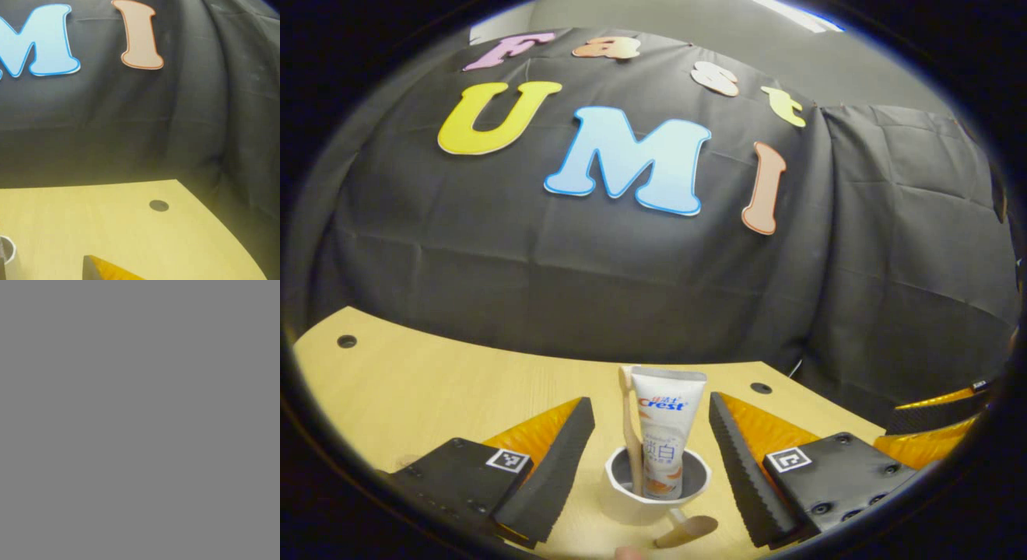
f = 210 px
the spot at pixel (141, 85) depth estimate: 644 mm
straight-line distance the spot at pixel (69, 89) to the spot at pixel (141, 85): 227 mm
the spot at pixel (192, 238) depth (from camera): 392 mm
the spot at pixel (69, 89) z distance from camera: 574 mm
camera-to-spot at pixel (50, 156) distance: 590 mm
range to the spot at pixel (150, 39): 621 mm
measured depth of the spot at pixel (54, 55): 543 mm
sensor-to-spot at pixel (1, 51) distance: 488 mm
